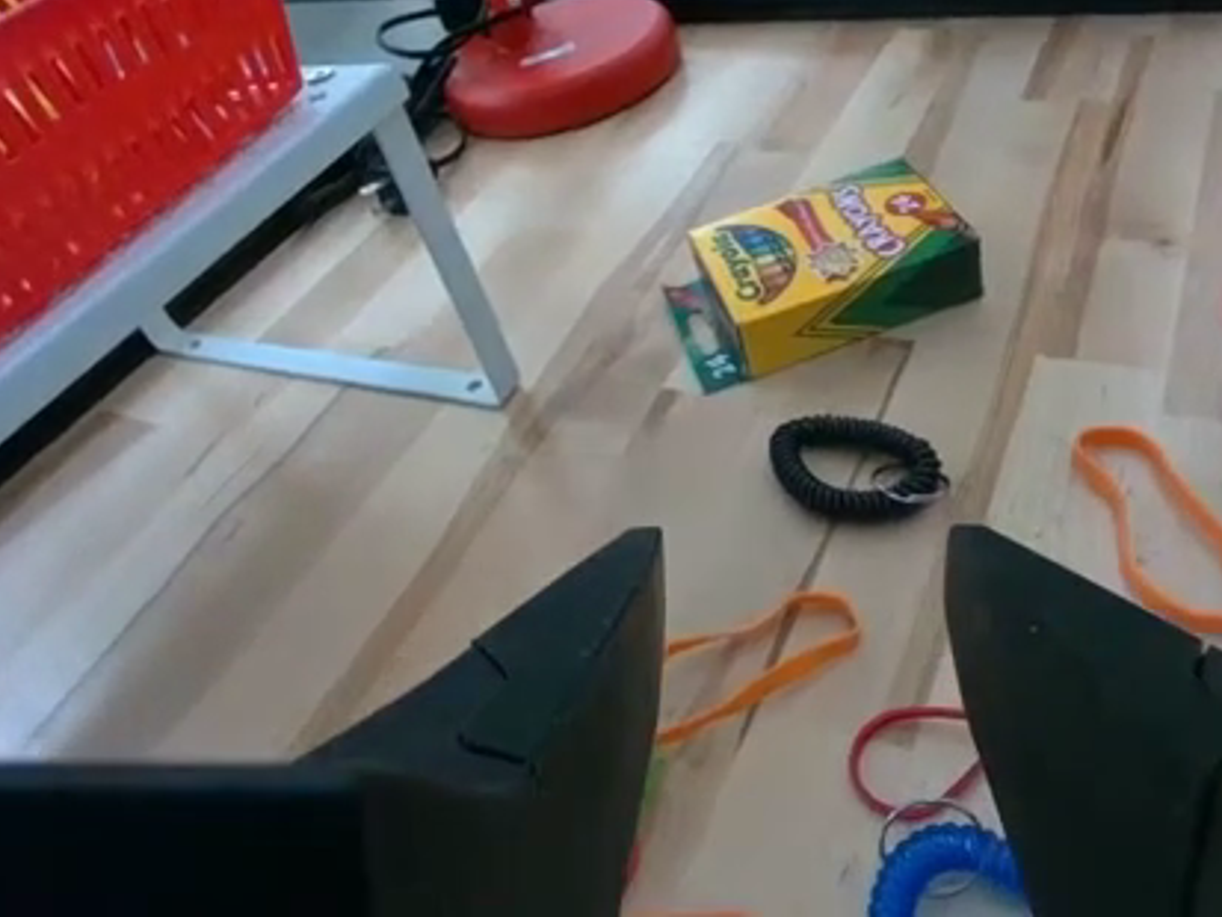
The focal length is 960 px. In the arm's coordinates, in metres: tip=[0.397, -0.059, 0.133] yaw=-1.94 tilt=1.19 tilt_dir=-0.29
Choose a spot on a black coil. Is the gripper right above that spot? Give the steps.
Black coil: pixel (850, 433)
Spot straight below the gripper: below the image
Offset right in the image ≈ 0.006 m
Offset up in the image ≈ 0.163 m
Image right, in the arm's axes = (cos(yaw), sin(yaw)) = (cos(-1.94), sin(-1.94)) = (-0.361, -0.933)
Image up, in the arm's axes = (-sin(yaw), cos(yaw)) = (0.933, -0.361)
Move = offset right · image right + offset up · image up = 0.006 · (-0.361, -0.933) + 0.163 · (0.933, -0.361) = (0.150, -0.064) m
Target = tip + move = (0.397, -0.059) + (0.150, -0.064) = (0.547, -0.123) m
Distance to move = √(0.150² + (-0.064)²) = 0.163 m
Lined up (within 0.02 m)? 0.163 ≥ 0.02, so no
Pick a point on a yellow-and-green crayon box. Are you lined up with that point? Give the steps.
Yellow-and-green crayon box: pixel (838, 261)
Spot straight below the gripper: below the image
Offset right in the image ≈ 0.009 m
Offset up in the image ≈ 0.232 m
Image right, in the arm's axes = (cos(yaw), sin(yaw)) = (cos(-1.94), sin(-1.94)) = (-0.361, -0.933)
Image up, in the arm's axes = (-sin(yaw), cos(yaw)) = (0.933, -0.361)
Move = offset right · image right + offset up · image up = 0.009 · (-0.361, -0.933) + 0.232 · (0.933, -0.361) = (0.213, -0.092) m
Target = tip + move = (0.397, -0.059) + (0.213, -0.092) = (0.610, -0.151) m
Distance to move = √(0.213² + (-0.092)²) = 0.232 m
Lined up (within 0.02 m)? 0.232 ≥ 0.02, so no
